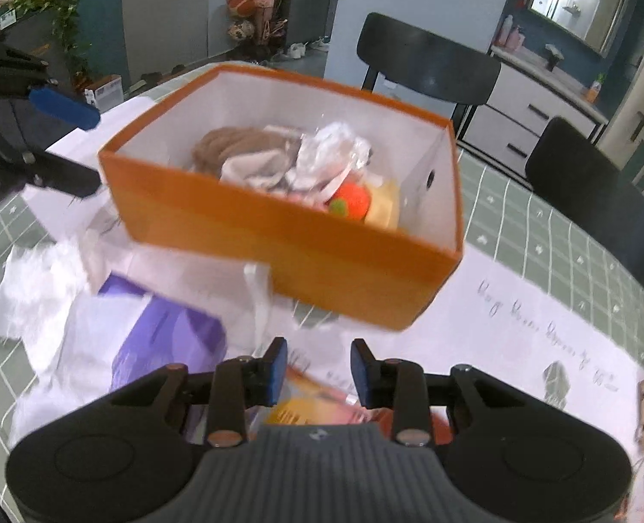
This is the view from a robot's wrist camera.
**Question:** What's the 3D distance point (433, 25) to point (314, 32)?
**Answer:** about 1929 mm

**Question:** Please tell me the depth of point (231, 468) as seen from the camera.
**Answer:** about 43 mm

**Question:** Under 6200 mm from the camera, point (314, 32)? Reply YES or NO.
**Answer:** YES

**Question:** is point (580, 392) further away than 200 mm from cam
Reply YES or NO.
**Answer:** YES

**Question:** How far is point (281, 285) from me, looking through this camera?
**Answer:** about 273 mm

